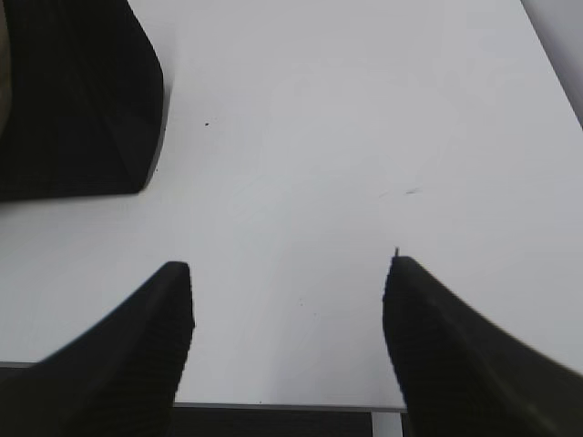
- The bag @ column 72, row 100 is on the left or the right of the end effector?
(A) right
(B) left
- (B)
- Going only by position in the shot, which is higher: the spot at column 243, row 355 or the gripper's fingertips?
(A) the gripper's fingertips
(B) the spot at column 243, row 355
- (A)
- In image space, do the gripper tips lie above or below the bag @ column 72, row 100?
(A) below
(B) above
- (A)
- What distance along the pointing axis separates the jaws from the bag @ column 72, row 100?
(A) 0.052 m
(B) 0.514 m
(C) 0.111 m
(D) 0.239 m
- (D)
